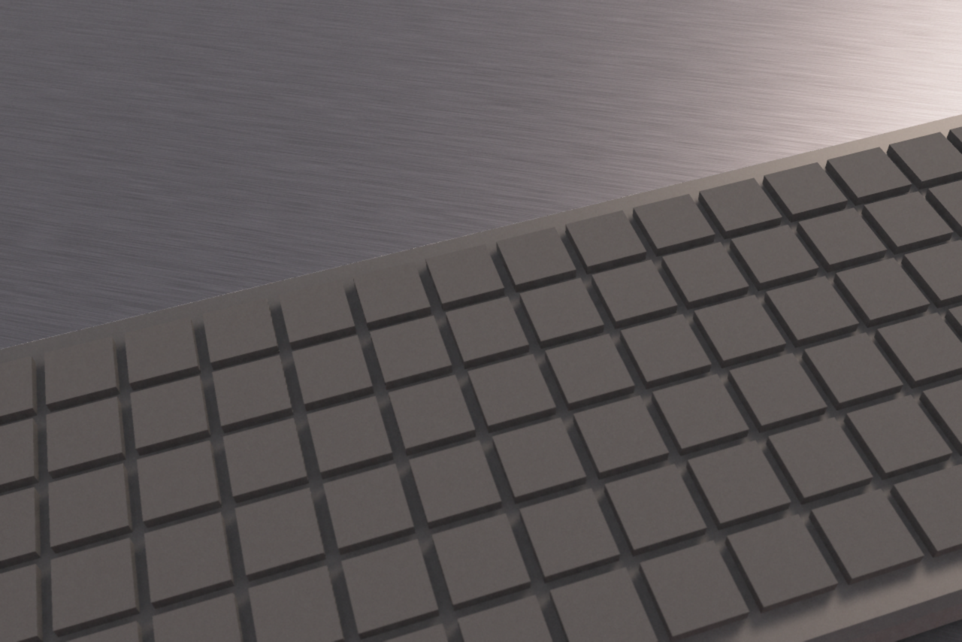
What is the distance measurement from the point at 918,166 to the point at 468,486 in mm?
155

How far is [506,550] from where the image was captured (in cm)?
20.5

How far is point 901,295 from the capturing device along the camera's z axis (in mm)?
244

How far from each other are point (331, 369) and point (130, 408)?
4.7cm

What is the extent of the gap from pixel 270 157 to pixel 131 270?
57 mm

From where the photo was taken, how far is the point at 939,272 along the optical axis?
24.9cm

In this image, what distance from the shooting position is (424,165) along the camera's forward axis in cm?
30.7

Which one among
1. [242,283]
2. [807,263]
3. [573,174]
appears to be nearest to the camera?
[807,263]

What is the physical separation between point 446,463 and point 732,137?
0.498 feet

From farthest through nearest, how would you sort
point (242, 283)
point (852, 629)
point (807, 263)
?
point (242, 283) > point (807, 263) > point (852, 629)

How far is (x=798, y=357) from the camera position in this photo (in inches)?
9.34

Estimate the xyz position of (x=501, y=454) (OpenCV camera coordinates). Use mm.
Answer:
(4, 29, 220)

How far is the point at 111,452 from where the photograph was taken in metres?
0.224

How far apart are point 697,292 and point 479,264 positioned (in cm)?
5.5

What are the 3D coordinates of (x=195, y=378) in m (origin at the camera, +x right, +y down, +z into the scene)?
(-0.067, 0.013, 0.236)

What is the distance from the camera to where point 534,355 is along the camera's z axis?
24.0 centimetres

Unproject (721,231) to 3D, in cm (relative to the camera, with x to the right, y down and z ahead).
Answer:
(6.3, -2.3, 26.3)

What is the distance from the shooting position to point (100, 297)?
0.909ft

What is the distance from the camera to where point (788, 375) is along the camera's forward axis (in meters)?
0.230

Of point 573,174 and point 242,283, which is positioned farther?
point 573,174

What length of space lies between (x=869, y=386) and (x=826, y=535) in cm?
4.1

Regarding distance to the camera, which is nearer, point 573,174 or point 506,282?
point 506,282
